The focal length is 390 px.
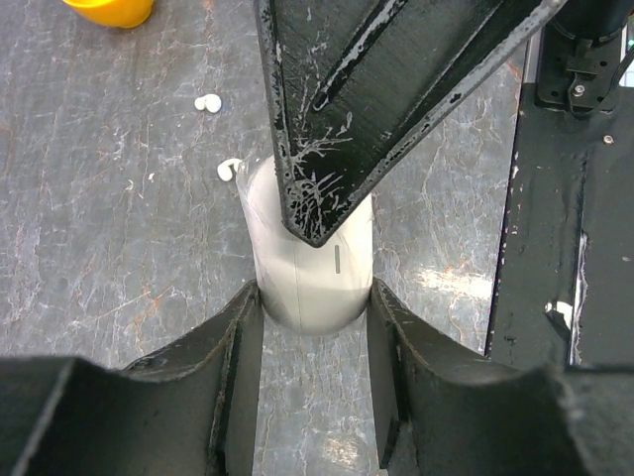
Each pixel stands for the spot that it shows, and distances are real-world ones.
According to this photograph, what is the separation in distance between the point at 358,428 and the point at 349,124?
0.943 feet

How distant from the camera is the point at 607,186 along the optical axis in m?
0.34

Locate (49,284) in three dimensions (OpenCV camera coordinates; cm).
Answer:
(-27.5, 4.4, 38.5)

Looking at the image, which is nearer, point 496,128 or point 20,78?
point 496,128

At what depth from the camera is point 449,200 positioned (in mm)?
358

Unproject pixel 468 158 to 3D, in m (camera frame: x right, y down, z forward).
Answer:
(0.138, -0.077, 0.367)

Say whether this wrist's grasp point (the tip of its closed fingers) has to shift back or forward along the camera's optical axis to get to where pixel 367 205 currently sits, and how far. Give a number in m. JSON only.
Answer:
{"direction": "back", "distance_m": 0.027}

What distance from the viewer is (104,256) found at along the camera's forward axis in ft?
1.27

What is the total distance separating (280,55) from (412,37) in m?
0.03

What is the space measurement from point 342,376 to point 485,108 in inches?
11.36

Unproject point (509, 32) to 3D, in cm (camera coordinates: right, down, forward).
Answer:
(3.6, -4.0, 7.5)

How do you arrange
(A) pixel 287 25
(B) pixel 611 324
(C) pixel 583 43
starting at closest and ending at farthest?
(A) pixel 287 25, (B) pixel 611 324, (C) pixel 583 43

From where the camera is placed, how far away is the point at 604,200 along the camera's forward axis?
1.102ft

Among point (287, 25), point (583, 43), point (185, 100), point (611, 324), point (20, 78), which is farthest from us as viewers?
point (20, 78)

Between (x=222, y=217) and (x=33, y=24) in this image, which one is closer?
(x=222, y=217)

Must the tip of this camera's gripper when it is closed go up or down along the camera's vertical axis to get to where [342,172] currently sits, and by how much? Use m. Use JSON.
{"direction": "up", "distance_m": 0.035}

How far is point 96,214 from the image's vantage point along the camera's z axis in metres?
0.40

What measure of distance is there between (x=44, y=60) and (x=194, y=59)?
7.87 inches

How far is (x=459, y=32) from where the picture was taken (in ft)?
0.27

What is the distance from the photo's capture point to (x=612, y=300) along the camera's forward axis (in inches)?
12.31

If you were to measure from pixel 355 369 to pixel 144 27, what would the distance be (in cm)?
46.5

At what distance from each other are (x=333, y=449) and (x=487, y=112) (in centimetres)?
33.8

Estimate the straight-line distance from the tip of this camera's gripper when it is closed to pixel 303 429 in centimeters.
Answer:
21.8

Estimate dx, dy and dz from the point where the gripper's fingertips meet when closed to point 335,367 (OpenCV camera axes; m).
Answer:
(0.012, 0.090, 0.180)

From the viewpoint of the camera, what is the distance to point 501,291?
0.33 metres

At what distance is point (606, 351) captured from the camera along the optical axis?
303 millimetres
